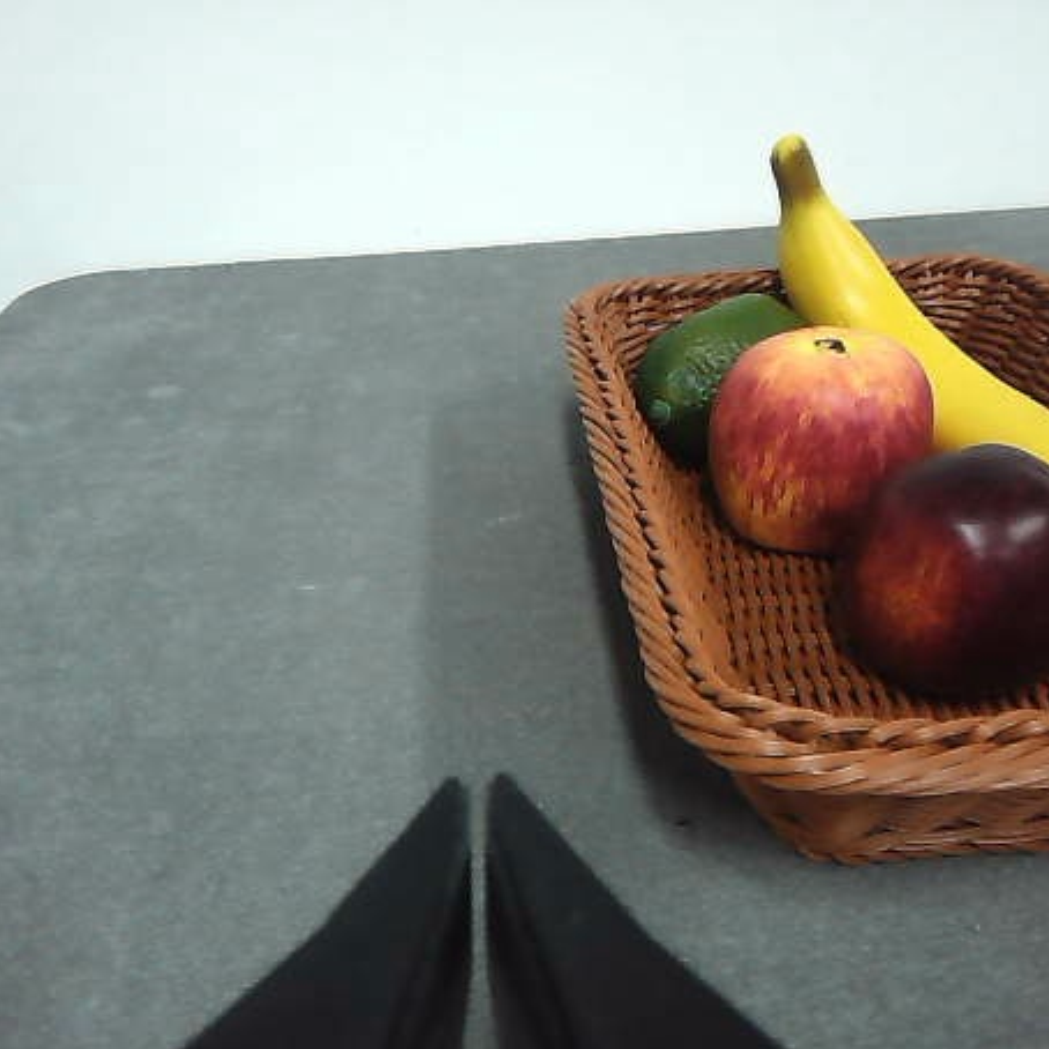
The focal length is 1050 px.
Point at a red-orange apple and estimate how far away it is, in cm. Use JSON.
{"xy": [823, 410], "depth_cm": 31.6}
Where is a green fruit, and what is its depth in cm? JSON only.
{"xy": [685, 363], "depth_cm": 38.6}
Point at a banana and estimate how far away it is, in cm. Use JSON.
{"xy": [839, 283], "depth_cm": 39.4}
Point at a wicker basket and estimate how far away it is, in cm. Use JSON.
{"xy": [865, 772], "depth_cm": 20.5}
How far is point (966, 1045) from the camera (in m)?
0.217
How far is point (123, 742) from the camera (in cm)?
30.8
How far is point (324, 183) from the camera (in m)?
0.674
